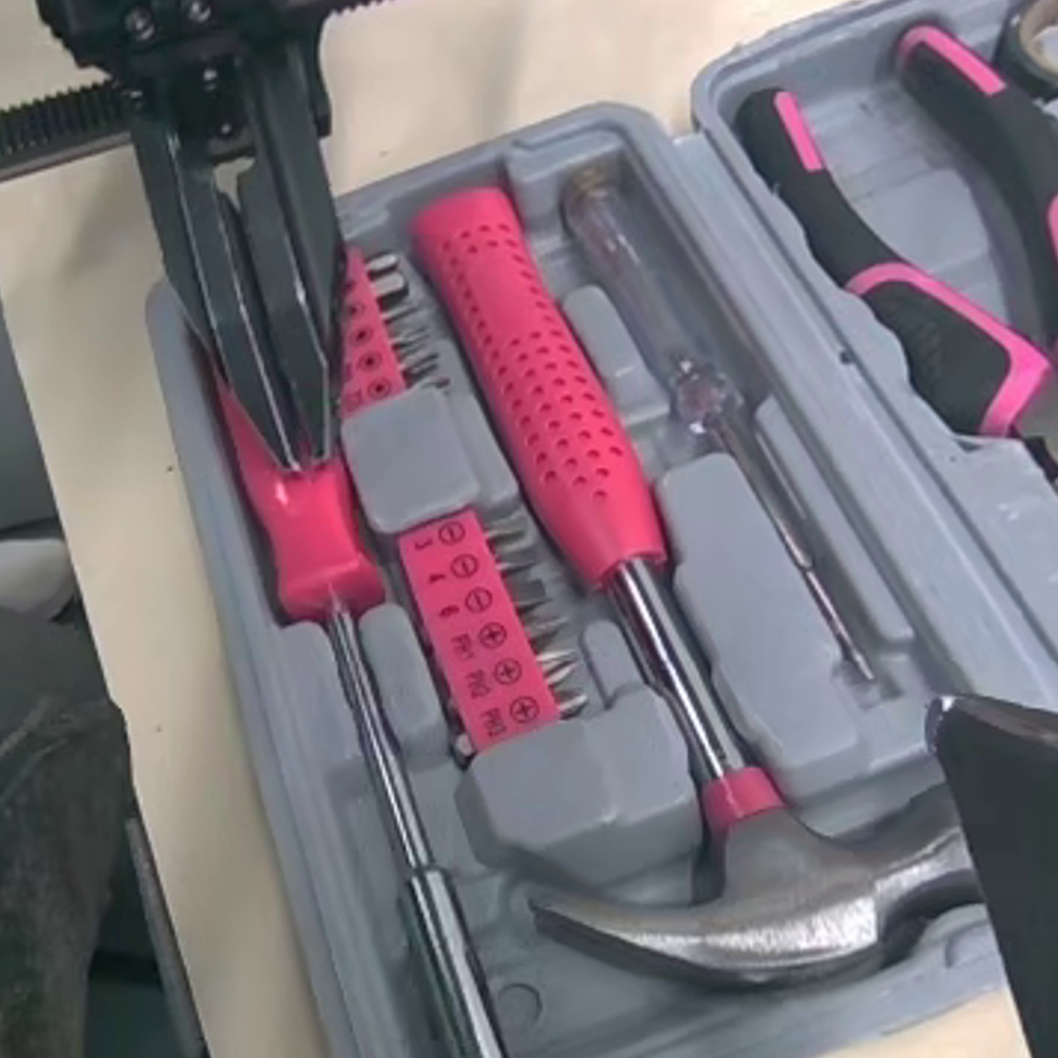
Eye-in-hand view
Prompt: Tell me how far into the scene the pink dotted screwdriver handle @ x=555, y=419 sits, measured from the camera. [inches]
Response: roughly 8.9 inches

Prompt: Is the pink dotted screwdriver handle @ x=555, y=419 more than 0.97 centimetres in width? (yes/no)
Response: yes

